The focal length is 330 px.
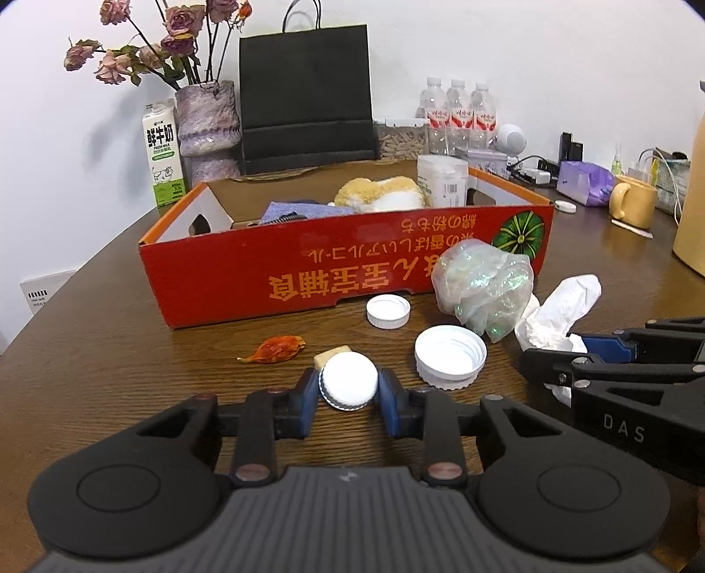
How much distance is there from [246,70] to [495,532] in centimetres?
70.9

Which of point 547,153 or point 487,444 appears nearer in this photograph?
point 487,444

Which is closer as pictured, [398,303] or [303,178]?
[398,303]

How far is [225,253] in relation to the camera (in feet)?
0.673

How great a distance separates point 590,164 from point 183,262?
2.418 ft

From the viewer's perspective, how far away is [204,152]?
1.875 ft

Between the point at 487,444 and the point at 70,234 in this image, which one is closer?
the point at 487,444

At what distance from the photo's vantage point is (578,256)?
1.041 feet

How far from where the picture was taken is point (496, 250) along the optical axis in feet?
0.648

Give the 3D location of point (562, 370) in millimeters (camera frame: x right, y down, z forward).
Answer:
(108, 38, 139)

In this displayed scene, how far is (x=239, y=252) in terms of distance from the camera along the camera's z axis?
0.680 feet

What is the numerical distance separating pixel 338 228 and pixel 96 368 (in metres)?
0.215

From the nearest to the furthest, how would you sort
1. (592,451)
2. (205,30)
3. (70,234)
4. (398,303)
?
(592,451), (398,303), (205,30), (70,234)

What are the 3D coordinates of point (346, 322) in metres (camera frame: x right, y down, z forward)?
(-0.003, 0.020, 0.233)

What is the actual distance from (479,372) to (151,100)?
866 millimetres

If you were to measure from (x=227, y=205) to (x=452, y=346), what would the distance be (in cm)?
34.9

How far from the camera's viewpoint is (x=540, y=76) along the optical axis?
625 millimetres

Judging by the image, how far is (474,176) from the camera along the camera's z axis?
361mm

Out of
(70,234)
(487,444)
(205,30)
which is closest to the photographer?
(487,444)

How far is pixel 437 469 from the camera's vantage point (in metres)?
0.060

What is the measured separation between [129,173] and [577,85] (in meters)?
1.263

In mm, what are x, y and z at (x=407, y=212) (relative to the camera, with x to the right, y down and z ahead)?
(39, -55, 215)

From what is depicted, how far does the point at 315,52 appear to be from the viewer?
19.96 inches
